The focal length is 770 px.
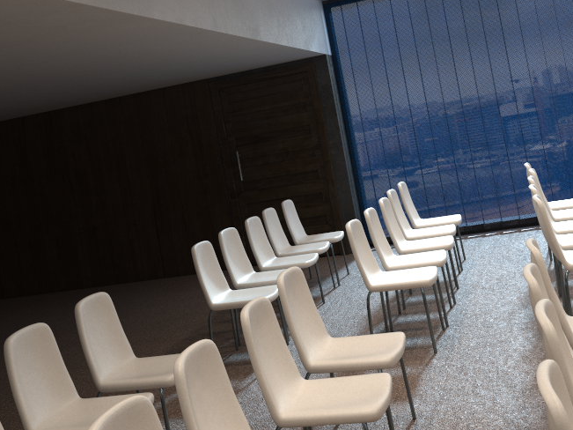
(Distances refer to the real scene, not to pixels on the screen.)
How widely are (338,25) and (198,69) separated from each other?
2063mm

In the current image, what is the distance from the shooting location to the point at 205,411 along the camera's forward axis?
2906 millimetres

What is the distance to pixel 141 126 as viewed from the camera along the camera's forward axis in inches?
398

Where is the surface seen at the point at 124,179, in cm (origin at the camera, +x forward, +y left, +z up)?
(1028, 215, 48)

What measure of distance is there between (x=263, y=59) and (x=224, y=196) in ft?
6.83

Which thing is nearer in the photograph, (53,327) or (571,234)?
(571,234)

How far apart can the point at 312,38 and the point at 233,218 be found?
2.58 m

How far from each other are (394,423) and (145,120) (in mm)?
6717

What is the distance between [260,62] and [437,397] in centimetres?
529

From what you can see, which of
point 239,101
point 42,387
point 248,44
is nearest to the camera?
point 42,387

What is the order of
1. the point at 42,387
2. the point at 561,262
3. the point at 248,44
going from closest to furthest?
the point at 42,387, the point at 561,262, the point at 248,44

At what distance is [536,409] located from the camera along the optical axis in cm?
410

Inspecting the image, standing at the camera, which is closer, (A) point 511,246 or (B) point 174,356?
(B) point 174,356

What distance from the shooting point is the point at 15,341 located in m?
3.71

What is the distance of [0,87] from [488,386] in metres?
4.91

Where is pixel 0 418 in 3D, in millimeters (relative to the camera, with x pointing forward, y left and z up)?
(5579, 1981, -1392)

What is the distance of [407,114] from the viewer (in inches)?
368

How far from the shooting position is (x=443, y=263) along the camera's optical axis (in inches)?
229

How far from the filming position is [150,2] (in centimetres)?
475

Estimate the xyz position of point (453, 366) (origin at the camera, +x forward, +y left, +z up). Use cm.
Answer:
(495, -103, -92)

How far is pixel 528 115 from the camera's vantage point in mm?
8970

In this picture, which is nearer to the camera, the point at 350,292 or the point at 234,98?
the point at 350,292

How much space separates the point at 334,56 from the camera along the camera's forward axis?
31.1 feet
